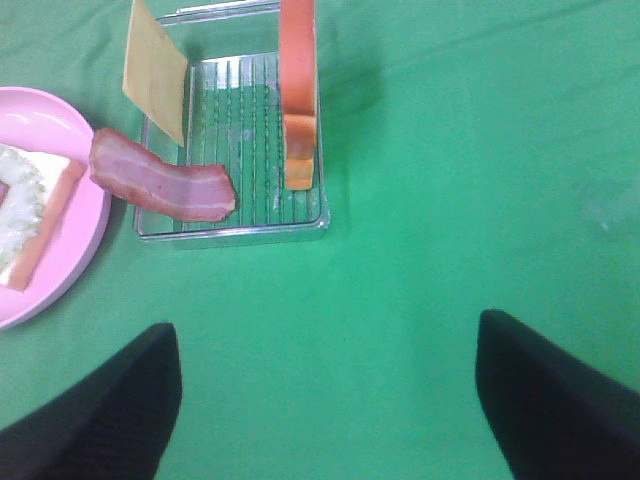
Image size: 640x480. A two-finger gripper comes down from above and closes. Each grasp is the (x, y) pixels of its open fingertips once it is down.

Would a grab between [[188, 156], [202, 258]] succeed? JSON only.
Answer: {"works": true}

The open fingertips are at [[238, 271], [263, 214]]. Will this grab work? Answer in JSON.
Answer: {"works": false, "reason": "off_balance"}

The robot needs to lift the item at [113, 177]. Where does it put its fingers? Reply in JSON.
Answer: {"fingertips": [[209, 160], [210, 263]]}

